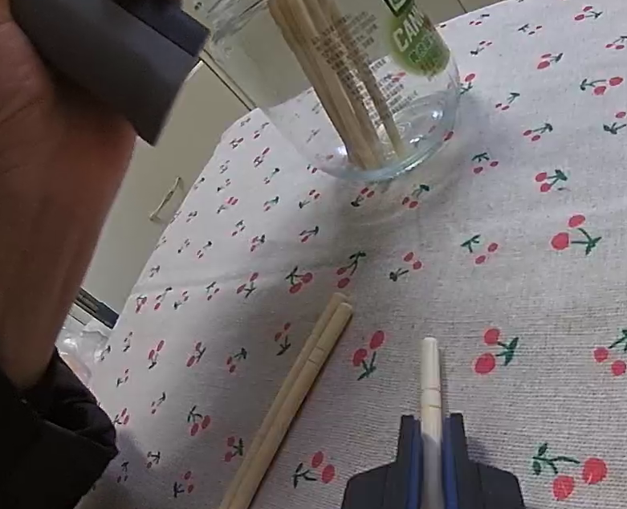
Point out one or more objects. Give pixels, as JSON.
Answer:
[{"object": "pale chopstick", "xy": [433, 497]}, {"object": "glass jar", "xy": [381, 40]}]

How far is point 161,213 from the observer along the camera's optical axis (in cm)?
127.2

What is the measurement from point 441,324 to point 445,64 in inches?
4.52

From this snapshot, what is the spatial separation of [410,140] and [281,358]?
0.105 meters

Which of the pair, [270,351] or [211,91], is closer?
[270,351]

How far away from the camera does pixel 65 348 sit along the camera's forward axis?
30.12 inches

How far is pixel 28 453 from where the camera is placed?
0.156m

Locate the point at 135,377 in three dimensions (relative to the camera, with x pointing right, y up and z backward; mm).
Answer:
(-110, -69, -277)

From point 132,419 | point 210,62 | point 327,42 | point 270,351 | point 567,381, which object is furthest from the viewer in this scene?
point 210,62

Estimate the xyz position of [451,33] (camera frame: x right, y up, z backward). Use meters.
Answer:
(0.080, 0.144, -0.285)

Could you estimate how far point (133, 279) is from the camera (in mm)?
1208

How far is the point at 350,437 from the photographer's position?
0.143 meters

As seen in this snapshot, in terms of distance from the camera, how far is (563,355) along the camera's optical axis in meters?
0.113

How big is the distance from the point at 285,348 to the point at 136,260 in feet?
3.657

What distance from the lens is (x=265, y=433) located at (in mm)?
165

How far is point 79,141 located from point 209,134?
129.5 cm

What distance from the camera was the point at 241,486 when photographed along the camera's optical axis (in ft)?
0.516

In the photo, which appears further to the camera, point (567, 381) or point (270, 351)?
point (270, 351)
